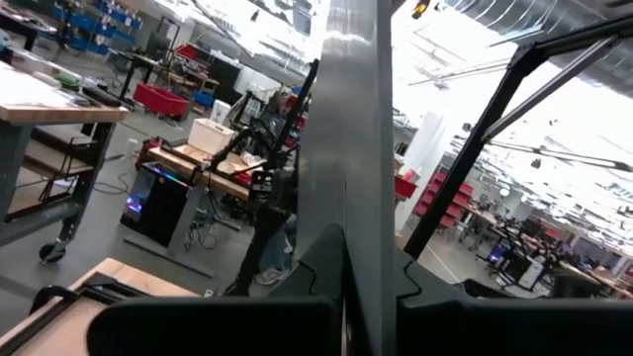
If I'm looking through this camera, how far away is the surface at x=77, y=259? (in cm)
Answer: Close to 188.1 centimeters.
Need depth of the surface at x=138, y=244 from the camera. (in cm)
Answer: Its depth is about 225.8 centimeters.
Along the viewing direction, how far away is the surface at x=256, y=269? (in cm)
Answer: I'd say 86.3 centimeters.
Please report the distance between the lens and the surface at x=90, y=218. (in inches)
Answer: Its depth is about 89.8 inches.
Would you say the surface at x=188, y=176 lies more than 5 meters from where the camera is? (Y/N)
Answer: N
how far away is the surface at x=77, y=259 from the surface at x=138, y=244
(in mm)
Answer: Around 407 millimeters, point to point.
